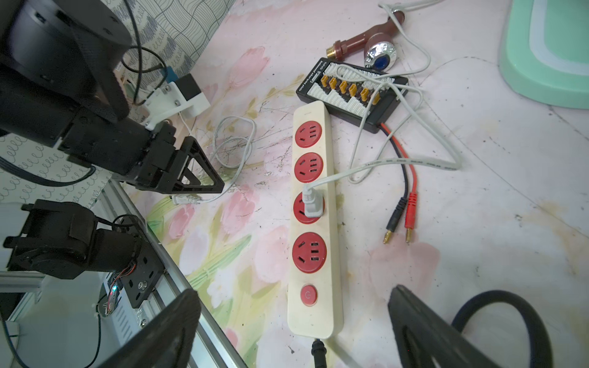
camera frame (x right, y down, z forward): where is the white plug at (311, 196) relative to the fingertip point, in millimeters?
=> (19, -36, 104)
Estimate the power strip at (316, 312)'s position minus the fingertip point, component-wise along the camera axes x right, y down, z forward, in millimeters.
=> (22, 61, 91)
